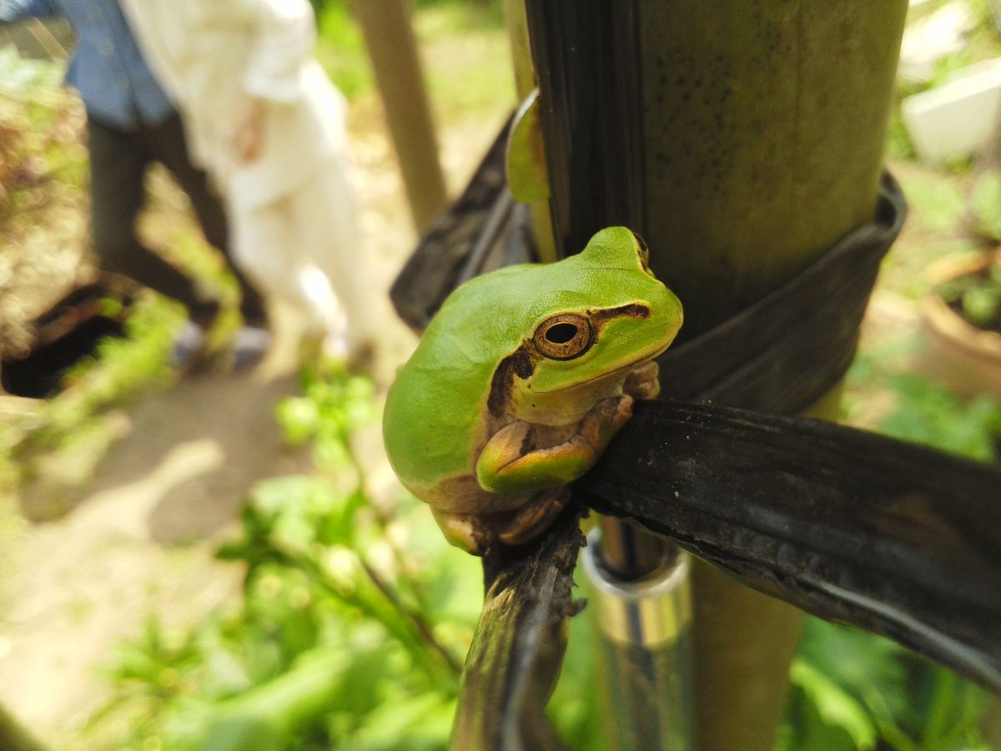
**Question:** Taking 1m as the threshold, is the dark trousers beyond it from the camera?
Options: Yes | No
**Answer:** Yes

**Question:** quick check: pixel (x=747, y=53) or the person's shoe at pixel (x=194, y=341) closer to cam?
Options: the person's shoe at pixel (x=194, y=341) | pixel (x=747, y=53)
**Answer:** pixel (x=747, y=53)

**Question:** Depth to pixel (x=251, y=455), please.
Options: 1.43m | 2.68m | 0.76m
**Answer:** 2.68m

**Question:** Hey, which is nearer the camera, pixel (x=562, y=372) or pixel (x=266, y=358)?
Options: pixel (x=562, y=372) | pixel (x=266, y=358)
**Answer:** pixel (x=562, y=372)

**Question:** How far from the dark trousers at pixel (x=127, y=200) is the person's shoe at pixel (x=194, y=341)?
Options: 0.22m | 0.72m | 0.40m
**Answer:** 0.72m

